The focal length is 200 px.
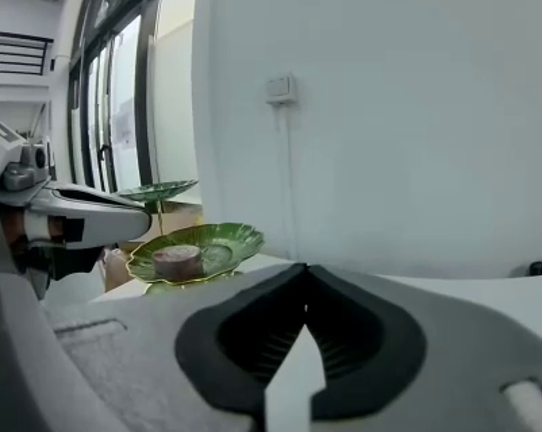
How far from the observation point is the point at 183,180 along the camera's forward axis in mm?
1345

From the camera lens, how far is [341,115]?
0.479 metres

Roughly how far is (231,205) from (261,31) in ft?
2.014

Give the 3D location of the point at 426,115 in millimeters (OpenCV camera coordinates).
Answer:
(385, -234, 374)

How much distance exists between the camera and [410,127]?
0.405 metres

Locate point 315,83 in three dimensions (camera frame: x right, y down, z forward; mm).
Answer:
(119, -370, 480)

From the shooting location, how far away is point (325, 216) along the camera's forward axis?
23.62 inches

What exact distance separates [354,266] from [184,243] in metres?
0.483

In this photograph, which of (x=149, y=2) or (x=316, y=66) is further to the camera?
(x=149, y=2)

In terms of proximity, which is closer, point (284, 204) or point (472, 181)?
point (472, 181)

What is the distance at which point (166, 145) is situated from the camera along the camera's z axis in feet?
4.415

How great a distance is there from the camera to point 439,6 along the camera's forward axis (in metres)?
0.234

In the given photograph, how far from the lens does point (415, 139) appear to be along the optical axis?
408 millimetres

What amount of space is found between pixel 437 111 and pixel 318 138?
0.330 m

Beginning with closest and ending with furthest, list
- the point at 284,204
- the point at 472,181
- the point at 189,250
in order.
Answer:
the point at 189,250 → the point at 472,181 → the point at 284,204

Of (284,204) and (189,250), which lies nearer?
(189,250)

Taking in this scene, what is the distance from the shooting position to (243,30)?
512mm

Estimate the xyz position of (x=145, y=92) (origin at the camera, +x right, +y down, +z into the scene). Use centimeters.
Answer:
(-100.5, -87.8, 127.9)

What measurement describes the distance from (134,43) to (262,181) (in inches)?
73.64

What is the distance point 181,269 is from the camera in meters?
0.263

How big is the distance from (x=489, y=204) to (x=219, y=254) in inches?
25.55

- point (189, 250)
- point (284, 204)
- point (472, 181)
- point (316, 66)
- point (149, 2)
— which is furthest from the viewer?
point (149, 2)

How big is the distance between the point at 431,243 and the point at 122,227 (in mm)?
646
